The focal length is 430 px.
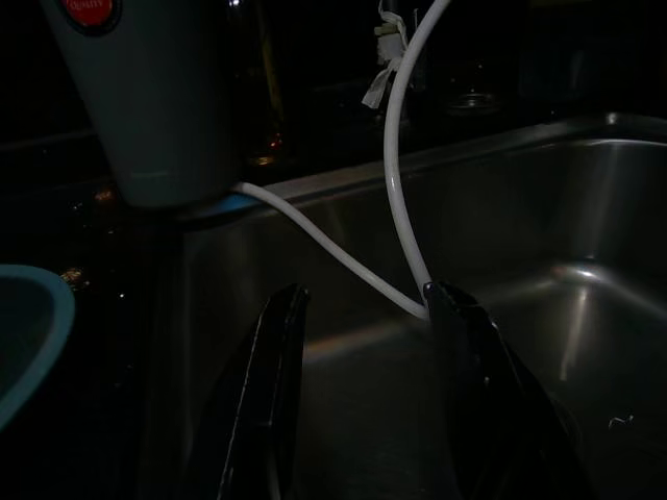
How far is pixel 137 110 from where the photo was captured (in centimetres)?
30.9

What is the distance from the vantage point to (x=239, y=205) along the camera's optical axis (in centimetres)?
39.5

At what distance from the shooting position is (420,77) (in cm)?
41.4

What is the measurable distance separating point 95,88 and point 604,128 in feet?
1.68

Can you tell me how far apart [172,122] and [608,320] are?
1.588 feet

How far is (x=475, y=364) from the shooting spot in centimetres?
7.7

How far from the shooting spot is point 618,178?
18.52 inches

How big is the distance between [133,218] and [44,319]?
13.9 cm

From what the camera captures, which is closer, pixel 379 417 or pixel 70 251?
pixel 70 251

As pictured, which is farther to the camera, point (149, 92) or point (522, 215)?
point (522, 215)

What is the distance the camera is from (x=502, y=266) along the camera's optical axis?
51.4cm

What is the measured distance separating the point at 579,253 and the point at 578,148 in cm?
13.0

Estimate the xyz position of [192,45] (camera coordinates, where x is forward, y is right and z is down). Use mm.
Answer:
(314, -108, -149)

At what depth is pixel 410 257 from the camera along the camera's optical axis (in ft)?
1.01

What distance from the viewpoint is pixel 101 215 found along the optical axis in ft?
1.18

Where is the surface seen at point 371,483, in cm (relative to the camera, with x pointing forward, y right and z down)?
(35.1, 2.8, 19.9)

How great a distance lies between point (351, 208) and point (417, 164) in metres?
0.09

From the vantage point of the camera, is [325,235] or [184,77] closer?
[184,77]

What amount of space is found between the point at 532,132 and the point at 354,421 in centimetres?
36.2

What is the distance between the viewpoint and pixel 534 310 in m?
0.49

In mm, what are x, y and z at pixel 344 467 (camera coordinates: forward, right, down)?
(363, 6, 191)
